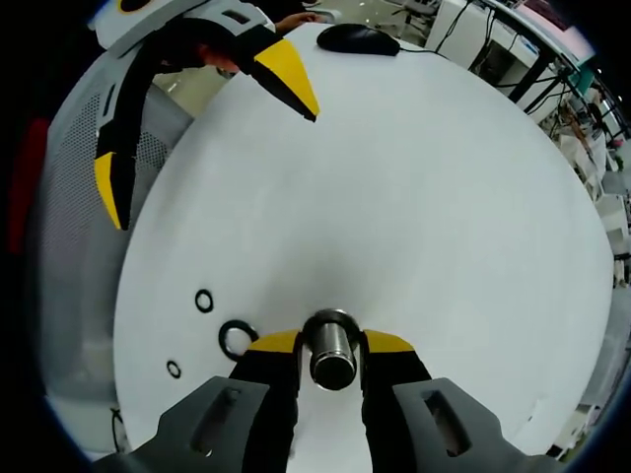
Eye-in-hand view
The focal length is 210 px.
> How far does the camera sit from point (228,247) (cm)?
Estimated at 14.7 cm.
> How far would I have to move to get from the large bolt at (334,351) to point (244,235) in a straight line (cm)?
It comes to 10.7 cm.
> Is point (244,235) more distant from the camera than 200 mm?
No.
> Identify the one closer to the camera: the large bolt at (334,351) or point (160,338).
The large bolt at (334,351), I think.
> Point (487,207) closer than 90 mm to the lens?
No.
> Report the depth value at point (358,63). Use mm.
Looks like 181 mm.
